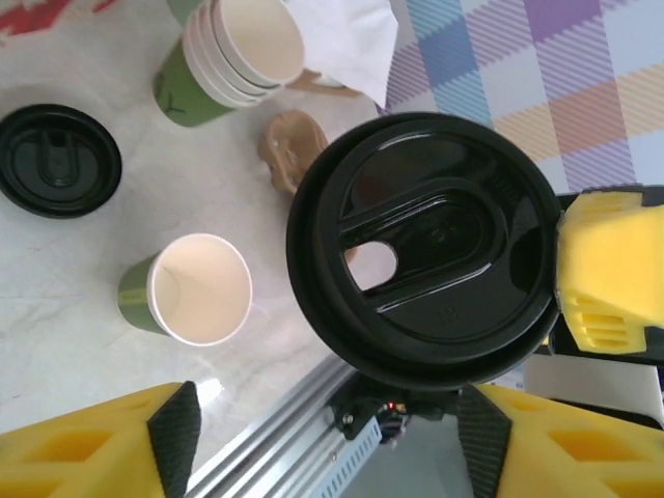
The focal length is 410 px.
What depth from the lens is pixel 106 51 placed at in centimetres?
39.3

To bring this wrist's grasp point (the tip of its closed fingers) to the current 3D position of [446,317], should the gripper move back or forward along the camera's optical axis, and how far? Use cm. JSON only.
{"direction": "forward", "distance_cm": 1.9}

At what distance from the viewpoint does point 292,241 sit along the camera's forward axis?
0.398ft

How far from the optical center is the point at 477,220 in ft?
0.389

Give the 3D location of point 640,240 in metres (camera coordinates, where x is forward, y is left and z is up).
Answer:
(0.104, -0.081, 0.003)

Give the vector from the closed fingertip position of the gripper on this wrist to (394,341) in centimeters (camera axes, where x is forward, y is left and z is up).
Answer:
(1.5, -1.7, 1.1)

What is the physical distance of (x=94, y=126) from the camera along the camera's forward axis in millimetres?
340

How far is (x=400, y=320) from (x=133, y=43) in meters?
0.439

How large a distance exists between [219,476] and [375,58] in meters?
0.606

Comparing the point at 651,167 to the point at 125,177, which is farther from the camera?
the point at 651,167

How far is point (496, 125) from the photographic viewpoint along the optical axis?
2.273ft

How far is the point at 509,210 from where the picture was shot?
0.119 m

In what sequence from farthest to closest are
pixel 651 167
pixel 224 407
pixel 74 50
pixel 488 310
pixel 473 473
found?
1. pixel 651 167
2. pixel 224 407
3. pixel 74 50
4. pixel 488 310
5. pixel 473 473

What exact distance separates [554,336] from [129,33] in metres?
0.462

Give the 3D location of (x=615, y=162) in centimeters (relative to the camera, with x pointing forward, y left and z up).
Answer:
(61.0, -43.9, 13.3)

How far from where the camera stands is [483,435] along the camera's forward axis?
0.263 feet

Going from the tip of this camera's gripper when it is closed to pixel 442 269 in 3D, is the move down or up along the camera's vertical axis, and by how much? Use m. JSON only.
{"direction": "up", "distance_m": 0.030}

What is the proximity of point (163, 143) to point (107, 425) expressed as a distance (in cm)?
40.2

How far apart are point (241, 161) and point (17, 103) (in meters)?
0.223

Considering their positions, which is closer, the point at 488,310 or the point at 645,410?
the point at 488,310

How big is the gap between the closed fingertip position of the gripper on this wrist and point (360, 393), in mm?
507

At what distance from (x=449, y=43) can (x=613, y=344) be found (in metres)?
0.688

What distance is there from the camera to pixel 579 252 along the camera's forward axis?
0.104 metres

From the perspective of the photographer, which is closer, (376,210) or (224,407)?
(376,210)

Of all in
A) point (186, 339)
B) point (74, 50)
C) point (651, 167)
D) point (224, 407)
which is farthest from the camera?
point (651, 167)

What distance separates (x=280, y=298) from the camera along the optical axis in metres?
0.512

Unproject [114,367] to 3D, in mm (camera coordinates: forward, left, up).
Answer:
(362, 189, -105)
